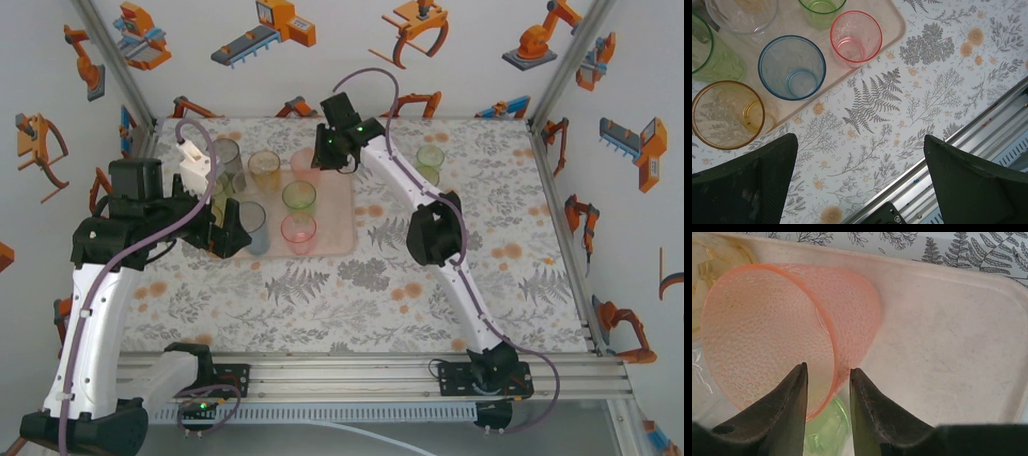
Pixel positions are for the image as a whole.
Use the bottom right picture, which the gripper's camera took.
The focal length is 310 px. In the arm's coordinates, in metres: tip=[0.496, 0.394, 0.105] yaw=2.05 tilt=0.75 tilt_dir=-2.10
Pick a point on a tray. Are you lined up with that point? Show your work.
Tray: at (958, 326)
Going straight down, the gripper lands at: (882, 334)
Error right in the image ≈ 0.050 m
Error up in the image ≈ 0.011 m
Image right, in the arm's axes = (cos(yaw), sin(yaw)) = (cos(2.05), sin(2.05)) = (-0.461, 0.887)
Image up, in the arm's axes = (-sin(yaw), cos(yaw)) = (-0.887, -0.461)
Move = error right · image right + error up · image up = 0.050 · (-0.461, 0.887) + 0.011 · (-0.887, -0.461) = (-0.033, 0.039) m
Target = tip + move = (0.496, 0.394) + (-0.033, 0.039) = (0.463, 0.433) m
Length of the move = √((-0.033)² + 0.039²) = 0.051 m
Lined up (within 0.02 m)? 0.051 ≥ 0.02, so no
